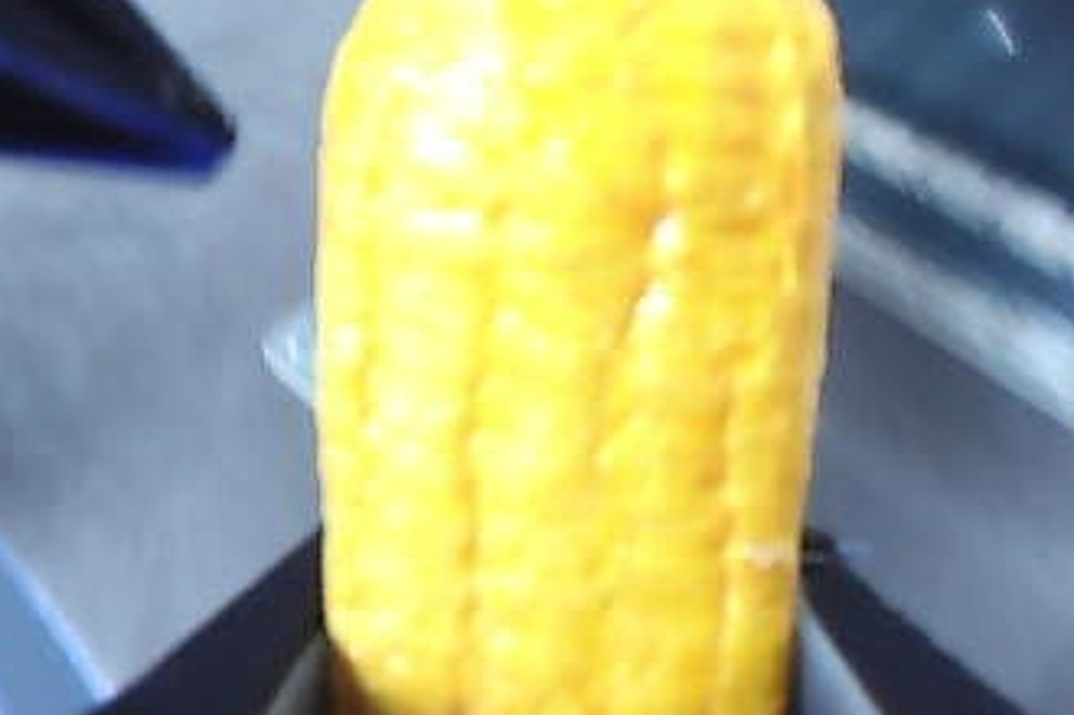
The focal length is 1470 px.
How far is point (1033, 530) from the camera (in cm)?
41.1
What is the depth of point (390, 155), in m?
0.100
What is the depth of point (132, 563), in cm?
47.3
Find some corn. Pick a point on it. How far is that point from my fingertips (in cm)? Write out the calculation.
Where the fingertips would meet: pixel (573, 620), depth ≈ 12.3 cm
Corn: pixel (579, 468), depth ≈ 10.0 cm
Ahead = object depth - fingertip depth = 10.0 - 12.3 = -2.3 cm
Right of the fingertips ≈ 0.0 cm
Down from the fingertips ≈ -1.6 cm
Distance = √(ahead² + right² + down²) = √((-2.3)² + 0.0² + (-1.6)²) = 2.8 cm
